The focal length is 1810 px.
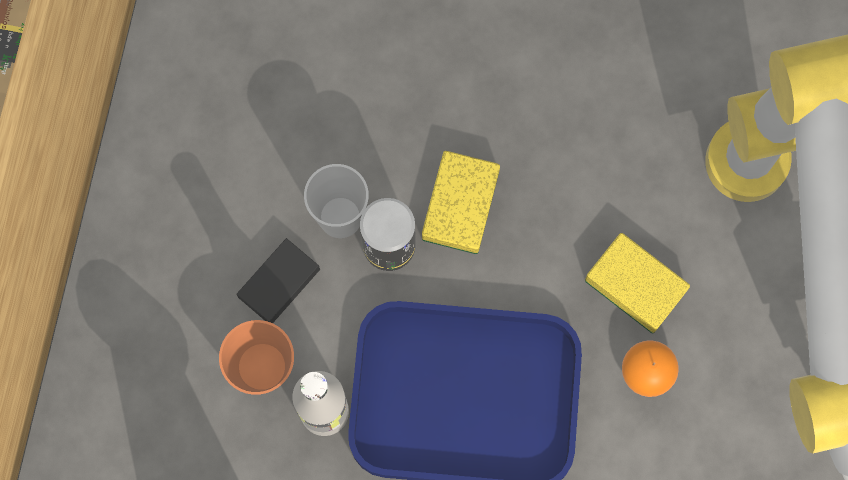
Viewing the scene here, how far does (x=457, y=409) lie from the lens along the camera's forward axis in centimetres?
223.2

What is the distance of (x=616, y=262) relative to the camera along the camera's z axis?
7.340ft

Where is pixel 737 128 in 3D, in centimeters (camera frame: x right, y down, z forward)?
(36.7, -13.0, 212.2)

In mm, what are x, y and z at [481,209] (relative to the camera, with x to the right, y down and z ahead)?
(72, -38, 2257)

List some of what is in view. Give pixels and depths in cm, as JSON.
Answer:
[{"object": "box", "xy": [278, 281], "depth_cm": 224.1}, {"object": "can", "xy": [388, 234], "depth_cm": 215.8}]

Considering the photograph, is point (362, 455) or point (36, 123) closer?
point (36, 123)

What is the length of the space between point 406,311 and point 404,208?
6.08 inches

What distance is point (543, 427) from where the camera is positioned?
2.23 metres

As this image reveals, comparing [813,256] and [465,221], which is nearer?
[813,256]

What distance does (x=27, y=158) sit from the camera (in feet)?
6.63

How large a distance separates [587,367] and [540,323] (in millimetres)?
79

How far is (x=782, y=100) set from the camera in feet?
6.22

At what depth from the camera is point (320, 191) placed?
7.341 ft

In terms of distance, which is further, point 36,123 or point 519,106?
point 519,106

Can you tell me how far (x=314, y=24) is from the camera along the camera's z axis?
2.34m

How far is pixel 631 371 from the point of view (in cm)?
219.2

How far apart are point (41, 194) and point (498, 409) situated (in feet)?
2.00

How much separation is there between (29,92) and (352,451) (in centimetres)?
57.9
